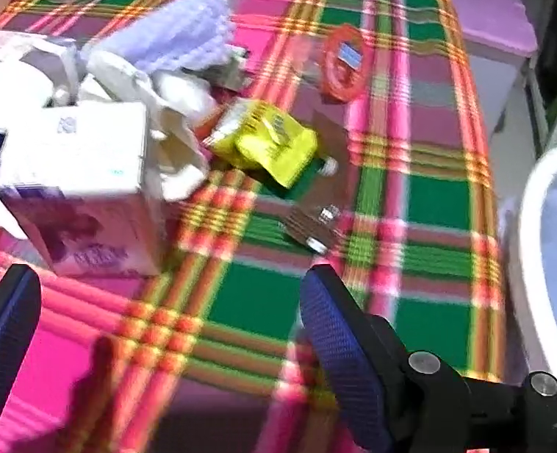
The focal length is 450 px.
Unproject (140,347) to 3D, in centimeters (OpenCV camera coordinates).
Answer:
(-5.2, 4.9, 17.0)

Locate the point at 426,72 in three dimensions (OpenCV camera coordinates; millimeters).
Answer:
(114, -107, 308)

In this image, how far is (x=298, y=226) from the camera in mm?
202

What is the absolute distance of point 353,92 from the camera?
0.279m

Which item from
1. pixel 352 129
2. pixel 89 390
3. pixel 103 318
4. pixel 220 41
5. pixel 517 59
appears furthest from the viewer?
pixel 517 59

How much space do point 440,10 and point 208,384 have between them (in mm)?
385

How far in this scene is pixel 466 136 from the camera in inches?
10.40

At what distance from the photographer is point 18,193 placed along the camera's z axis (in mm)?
128

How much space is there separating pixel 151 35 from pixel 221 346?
6.57 inches

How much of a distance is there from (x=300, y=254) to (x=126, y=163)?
9.6 centimetres

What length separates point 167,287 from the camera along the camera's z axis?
0.620 ft

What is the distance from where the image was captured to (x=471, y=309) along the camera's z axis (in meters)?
0.190

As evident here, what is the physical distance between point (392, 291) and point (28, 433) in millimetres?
159

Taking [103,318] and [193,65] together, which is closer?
[103,318]

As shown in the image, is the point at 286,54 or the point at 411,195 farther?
the point at 286,54

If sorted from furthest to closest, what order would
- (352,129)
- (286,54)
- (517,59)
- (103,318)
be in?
(517,59) → (286,54) → (352,129) → (103,318)

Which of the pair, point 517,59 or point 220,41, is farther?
point 517,59

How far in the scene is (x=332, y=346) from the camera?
4.06 inches

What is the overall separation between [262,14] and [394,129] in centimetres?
16.9

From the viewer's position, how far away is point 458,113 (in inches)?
10.98

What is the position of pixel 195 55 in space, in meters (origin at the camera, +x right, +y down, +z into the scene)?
(-0.043, -0.091, 0.227)

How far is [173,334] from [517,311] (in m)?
0.157

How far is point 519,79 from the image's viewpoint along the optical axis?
1241 millimetres
